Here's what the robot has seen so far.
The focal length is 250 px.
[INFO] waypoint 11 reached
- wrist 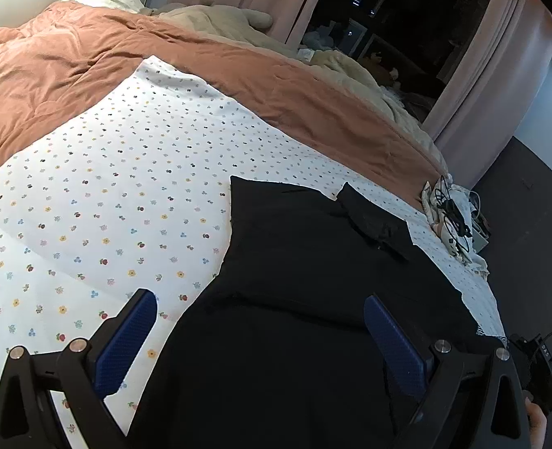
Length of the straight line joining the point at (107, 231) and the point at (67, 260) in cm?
That's roughly 5.3 cm.
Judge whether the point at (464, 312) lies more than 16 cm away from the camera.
yes
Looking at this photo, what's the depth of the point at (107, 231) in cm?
About 20.6 cm.
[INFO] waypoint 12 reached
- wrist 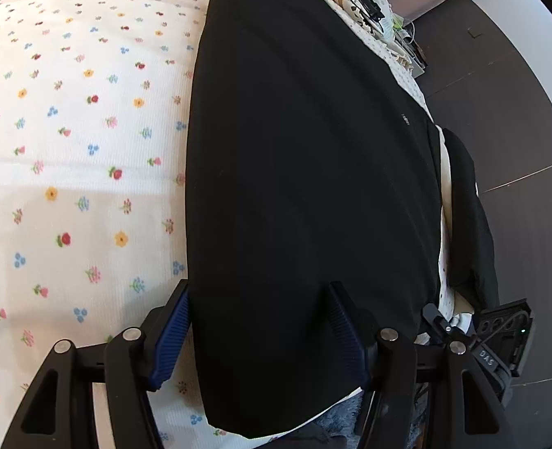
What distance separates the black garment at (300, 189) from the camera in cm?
Close to 14.9 cm.
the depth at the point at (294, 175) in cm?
Looks like 14.8 cm.
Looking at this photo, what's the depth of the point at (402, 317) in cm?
It's about 19.6 cm away.
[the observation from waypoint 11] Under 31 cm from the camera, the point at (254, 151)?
no
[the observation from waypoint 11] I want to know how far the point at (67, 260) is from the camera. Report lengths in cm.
About 16.3 cm.
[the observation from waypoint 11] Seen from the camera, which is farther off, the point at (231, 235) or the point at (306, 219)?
The point at (306, 219) is further away.
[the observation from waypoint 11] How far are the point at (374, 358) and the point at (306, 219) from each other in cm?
Straight line: 18.9 cm.
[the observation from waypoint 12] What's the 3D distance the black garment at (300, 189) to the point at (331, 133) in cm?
They're about 6.8 cm apart.
